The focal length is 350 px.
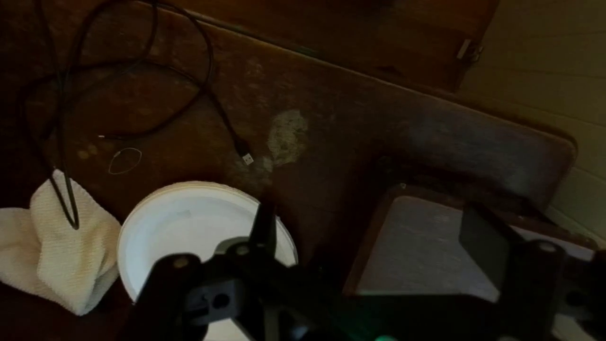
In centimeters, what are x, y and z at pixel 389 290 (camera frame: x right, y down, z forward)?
(9.3, 13.1, 38.6)

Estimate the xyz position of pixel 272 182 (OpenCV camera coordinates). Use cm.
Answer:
(-4.6, 1.3, 48.9)

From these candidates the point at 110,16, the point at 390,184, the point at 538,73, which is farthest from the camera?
the point at 538,73

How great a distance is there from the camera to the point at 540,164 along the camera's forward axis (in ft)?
1.519

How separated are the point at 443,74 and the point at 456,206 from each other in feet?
3.436

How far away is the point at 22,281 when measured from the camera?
1.698 ft

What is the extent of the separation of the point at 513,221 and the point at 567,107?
19.87 inches

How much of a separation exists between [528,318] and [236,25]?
1.427 feet

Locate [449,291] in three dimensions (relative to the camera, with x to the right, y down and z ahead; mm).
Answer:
(161, 132, 389)

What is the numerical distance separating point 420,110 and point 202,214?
1.072 feet

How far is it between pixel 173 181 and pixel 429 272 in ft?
1.170

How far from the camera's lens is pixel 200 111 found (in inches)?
18.06

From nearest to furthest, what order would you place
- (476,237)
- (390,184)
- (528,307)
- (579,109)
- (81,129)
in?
1. (528,307)
2. (476,237)
3. (390,184)
4. (81,129)
5. (579,109)

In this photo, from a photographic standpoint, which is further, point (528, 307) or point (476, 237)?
point (476, 237)

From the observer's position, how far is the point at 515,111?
87.3 cm

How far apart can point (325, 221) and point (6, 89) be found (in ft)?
1.515

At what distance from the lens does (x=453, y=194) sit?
1.266 ft

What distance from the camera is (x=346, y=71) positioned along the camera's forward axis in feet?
1.420

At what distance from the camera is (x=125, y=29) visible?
42.8 centimetres

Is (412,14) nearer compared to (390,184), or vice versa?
(390,184)

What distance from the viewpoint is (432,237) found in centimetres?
36.8

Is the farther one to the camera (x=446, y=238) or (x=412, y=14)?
(x=412, y=14)

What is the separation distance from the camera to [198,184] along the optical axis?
1.501 ft
